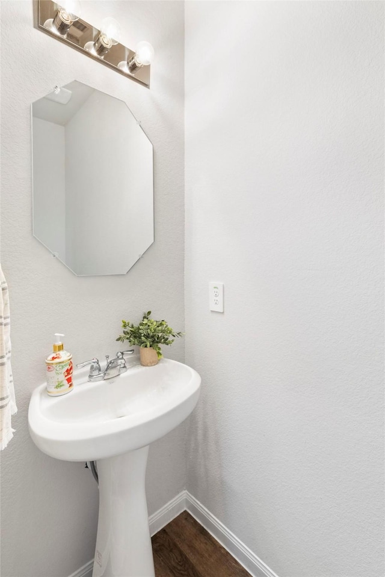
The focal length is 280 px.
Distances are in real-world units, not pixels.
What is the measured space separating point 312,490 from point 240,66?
1553mm

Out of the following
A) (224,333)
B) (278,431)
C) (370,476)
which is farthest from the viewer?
(224,333)

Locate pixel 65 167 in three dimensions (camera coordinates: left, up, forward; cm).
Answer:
(46, 44, 102)

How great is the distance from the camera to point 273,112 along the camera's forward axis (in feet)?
3.27

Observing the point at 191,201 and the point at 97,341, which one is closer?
the point at 97,341

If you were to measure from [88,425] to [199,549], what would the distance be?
38.5 inches

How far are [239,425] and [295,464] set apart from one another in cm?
25

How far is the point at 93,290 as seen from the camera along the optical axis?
1089 mm

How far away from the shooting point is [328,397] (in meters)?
0.88

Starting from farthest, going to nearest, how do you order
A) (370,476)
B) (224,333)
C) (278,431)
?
(224,333)
(278,431)
(370,476)

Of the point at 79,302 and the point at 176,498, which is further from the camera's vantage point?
the point at 176,498

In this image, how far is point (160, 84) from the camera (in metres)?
1.27

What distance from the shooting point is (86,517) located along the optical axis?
1.09 meters

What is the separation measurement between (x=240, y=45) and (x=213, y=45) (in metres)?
0.18

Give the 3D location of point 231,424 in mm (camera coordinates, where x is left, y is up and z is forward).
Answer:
(-165, -580, 1201)

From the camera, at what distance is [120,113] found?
1143mm

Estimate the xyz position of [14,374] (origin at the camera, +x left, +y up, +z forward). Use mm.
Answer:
(571, -276, 904)

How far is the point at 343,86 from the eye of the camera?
0.82 meters

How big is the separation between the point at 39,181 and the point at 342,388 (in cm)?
117

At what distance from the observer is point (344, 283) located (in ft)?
2.75

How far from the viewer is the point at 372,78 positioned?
0.77 meters

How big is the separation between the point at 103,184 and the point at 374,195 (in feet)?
3.08

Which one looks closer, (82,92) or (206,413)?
(82,92)
